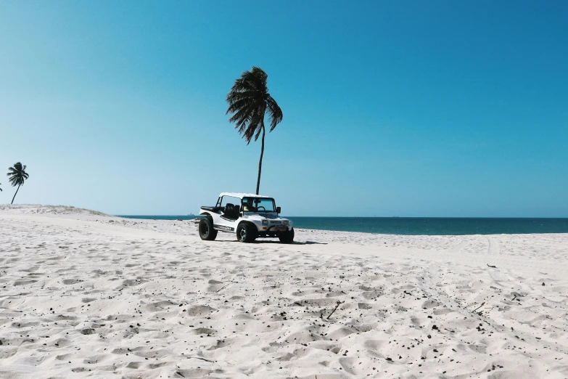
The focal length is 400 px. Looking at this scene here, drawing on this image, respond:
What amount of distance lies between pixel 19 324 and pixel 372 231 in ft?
167

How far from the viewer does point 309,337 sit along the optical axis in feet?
14.8

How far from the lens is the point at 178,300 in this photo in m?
5.82

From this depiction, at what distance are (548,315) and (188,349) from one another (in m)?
4.85

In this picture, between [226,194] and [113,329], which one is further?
[226,194]

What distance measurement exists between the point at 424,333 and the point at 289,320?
162cm

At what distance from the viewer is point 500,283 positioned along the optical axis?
7.14 metres

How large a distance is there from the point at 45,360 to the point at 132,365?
82cm

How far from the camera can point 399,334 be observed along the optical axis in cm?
466

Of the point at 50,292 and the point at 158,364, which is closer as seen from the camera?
the point at 158,364

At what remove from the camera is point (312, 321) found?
16.5ft

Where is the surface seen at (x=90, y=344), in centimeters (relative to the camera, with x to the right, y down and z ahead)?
(-200, 160, 412)

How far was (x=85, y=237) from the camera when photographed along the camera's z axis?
13688 mm

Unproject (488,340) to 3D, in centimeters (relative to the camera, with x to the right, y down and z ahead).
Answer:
(232, 171, 452)

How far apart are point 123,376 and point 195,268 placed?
14.7 feet

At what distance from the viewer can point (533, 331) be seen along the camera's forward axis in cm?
495

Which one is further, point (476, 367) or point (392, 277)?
point (392, 277)

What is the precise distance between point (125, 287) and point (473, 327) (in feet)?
16.9

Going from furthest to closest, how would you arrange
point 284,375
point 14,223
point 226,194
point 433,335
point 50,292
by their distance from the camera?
point 14,223 → point 226,194 → point 50,292 → point 433,335 → point 284,375

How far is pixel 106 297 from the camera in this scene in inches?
230

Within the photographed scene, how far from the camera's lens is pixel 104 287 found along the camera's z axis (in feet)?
21.2

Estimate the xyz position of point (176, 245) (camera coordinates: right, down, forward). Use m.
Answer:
(-3.16, 1.63, 11.70)

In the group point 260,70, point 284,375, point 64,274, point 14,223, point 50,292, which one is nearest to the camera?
point 284,375
